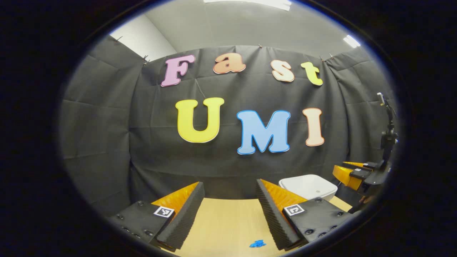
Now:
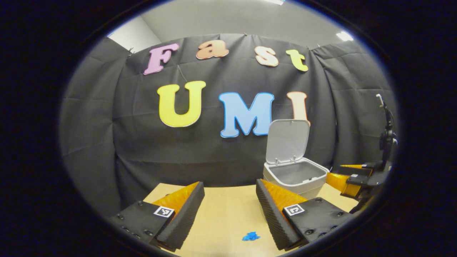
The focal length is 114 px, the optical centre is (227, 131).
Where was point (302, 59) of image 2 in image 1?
[316, 72]
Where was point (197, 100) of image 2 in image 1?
[216, 117]
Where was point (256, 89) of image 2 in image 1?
[273, 107]
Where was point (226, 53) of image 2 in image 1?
[243, 68]
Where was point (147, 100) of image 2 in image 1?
[165, 113]
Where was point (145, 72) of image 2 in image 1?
[162, 84]
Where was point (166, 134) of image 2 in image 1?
[183, 148]
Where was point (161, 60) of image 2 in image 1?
[178, 72]
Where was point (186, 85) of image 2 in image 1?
[205, 102]
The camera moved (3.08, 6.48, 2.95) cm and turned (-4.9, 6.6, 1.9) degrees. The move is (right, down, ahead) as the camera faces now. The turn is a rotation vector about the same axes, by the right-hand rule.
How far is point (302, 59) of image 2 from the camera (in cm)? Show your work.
Same point in image 1: (316, 72)
Lens distortion: too large to triangulate
Depth ~ 78.9 cm
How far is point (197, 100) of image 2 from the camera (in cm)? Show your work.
Same point in image 1: (216, 117)
Lens distortion: too large to triangulate
Depth ~ 74.3 cm
